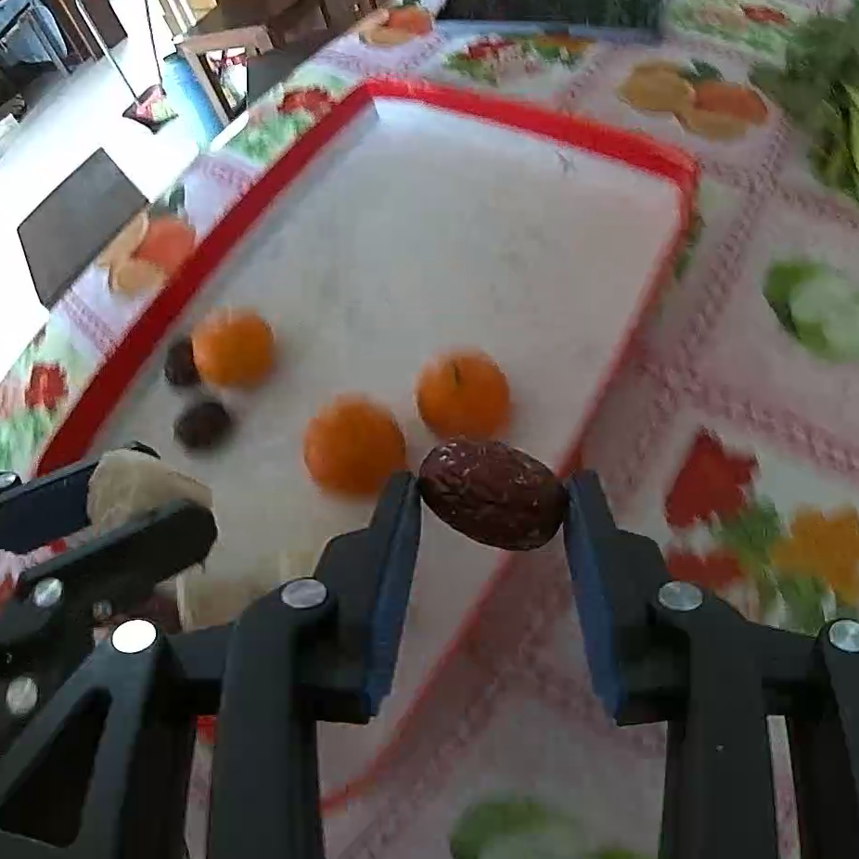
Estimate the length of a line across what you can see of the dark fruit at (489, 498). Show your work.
Real size ≈ 2.1 cm
Edges: (470, 537), (514, 448)
Size in the image = √((514 − 470)² + (537 − 448)²) = 99 px
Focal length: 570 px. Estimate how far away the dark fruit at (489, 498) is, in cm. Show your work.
Distance from the camera = focal length × real size ÷ size in the image = 570 × 2.1 ÷ 99 = 12.1 cm
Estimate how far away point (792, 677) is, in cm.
6.2
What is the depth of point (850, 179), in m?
0.252
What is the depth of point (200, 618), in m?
0.162
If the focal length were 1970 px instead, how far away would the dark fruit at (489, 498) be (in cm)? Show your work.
Distance from the camera = focal length × real size ÷ size in the image = 1970 × 2.1 ÷ 99 = 41.8 cm
